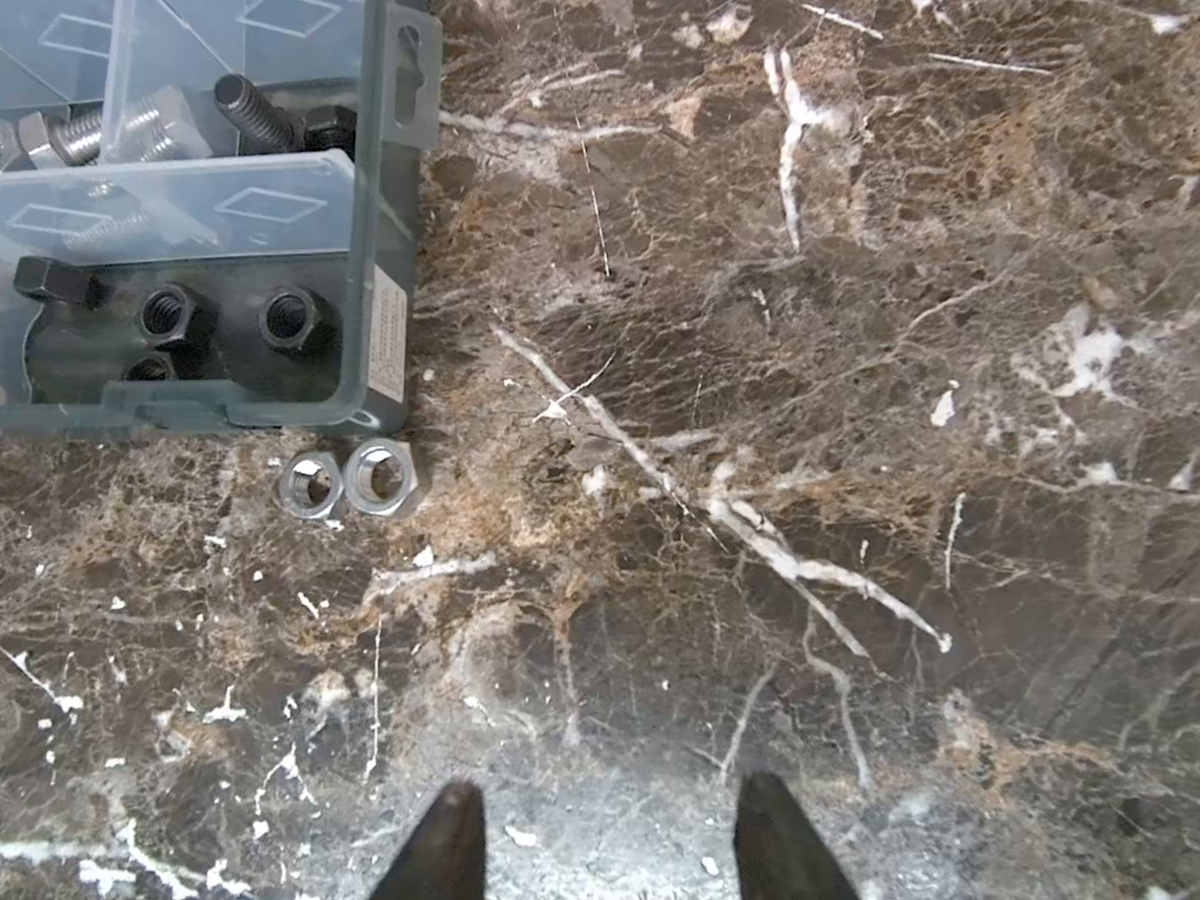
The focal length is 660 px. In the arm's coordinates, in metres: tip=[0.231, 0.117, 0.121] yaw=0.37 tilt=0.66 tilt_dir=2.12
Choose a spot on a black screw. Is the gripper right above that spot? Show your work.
Black screw: pixel (255, 107)
Going straight down, the gripper lands at: (658, 682)
Error right in the picture ≈ -0.124 m
Error up in the picture ≈ 0.172 m
Picture right, in the arm's axes = (cos(yaw), sin(yaw)) = (cos(0.37), sin(0.37)) = (0.932, 0.362)
Picture up, in the arm's axes = (-sin(yaw), cos(yaw)) = (-0.362, 0.932)
Move = error right × picture right + error up × picture up = -0.124 × (0.932, 0.362) + 0.172 × (-0.362, 0.932) = (-0.178, 0.115) m
Goal = tip + move = (0.231, 0.117) + (-0.178, 0.115) = (0.053, 0.232) m
Length of the move = √((-0.178)² + 0.115²) = 0.212 m
Lined up (within 0.02 m)? 0.212 ≥ 0.02, so no
